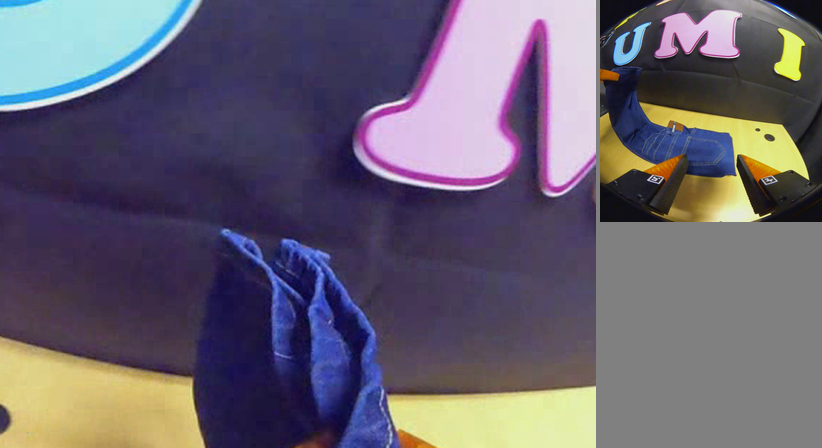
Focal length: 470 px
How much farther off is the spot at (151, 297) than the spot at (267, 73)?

Approximately 12.0cm.

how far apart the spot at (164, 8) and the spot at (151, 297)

Approximately 26.0cm.

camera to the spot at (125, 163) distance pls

Approximately 28.8cm.

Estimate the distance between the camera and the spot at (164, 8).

Approximately 22.6cm.

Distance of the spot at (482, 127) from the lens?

Approximately 27.5cm.

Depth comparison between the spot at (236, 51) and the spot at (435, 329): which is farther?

The spot at (435, 329).

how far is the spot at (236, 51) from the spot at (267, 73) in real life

Approximately 2.4cm.

